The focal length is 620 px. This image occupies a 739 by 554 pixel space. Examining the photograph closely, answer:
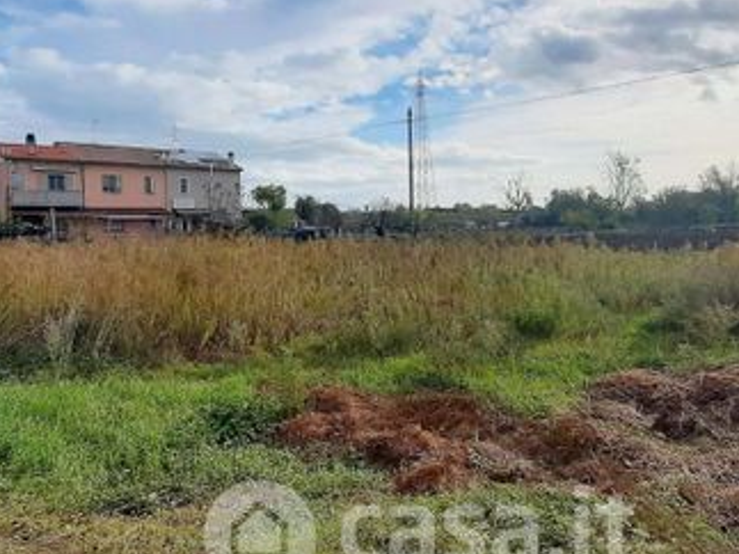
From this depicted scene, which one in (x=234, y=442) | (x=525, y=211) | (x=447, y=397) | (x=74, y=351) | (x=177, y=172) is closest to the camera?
(x=234, y=442)

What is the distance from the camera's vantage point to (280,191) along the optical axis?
3633 cm

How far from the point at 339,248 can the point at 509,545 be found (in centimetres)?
740

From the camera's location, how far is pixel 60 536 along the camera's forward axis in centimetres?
300

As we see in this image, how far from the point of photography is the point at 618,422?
14.0 ft

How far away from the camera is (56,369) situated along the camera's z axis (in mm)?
5965

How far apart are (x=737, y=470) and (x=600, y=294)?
231 inches

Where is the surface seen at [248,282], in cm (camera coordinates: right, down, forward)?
(-134, 5, 720)

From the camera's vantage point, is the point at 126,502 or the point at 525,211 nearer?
the point at 126,502

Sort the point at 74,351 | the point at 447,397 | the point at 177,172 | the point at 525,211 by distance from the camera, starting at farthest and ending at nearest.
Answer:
the point at 177,172, the point at 525,211, the point at 74,351, the point at 447,397

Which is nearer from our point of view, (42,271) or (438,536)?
(438,536)

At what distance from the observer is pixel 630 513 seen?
9.05ft

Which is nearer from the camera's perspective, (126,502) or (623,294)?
(126,502)

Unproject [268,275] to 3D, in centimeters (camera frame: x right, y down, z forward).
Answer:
(-116, -3, 754)

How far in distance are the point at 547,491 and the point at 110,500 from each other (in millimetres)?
2262

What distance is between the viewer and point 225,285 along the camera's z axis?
7069mm

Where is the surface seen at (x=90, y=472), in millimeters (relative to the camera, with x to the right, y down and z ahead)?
(-1551, 1095, 3695)

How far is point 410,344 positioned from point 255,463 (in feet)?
10.4

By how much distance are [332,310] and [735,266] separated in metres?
6.40

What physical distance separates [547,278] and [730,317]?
2368 mm

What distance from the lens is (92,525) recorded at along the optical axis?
3.12 m

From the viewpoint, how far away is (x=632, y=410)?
4.47m

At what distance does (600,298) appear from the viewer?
29.1 ft
